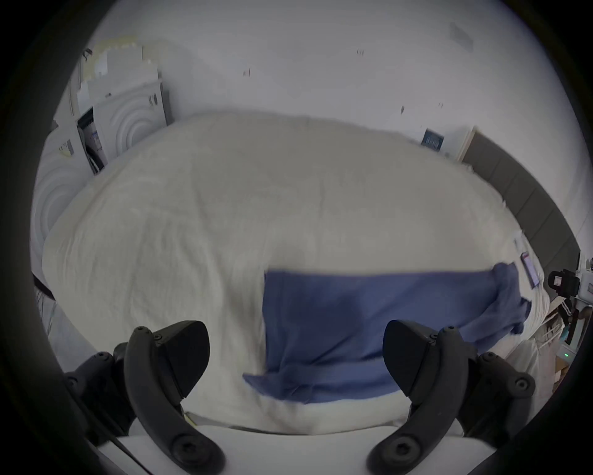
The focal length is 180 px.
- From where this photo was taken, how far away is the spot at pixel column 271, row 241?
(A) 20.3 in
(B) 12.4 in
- B
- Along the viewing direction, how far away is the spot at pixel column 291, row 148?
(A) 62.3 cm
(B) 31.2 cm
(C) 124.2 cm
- A
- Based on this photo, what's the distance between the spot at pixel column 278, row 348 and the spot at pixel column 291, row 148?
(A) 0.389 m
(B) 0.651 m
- B
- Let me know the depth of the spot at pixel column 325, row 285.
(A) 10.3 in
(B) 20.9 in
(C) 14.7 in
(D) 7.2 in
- A
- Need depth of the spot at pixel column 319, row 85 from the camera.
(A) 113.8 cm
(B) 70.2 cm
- B
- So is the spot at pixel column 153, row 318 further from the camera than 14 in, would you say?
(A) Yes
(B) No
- B
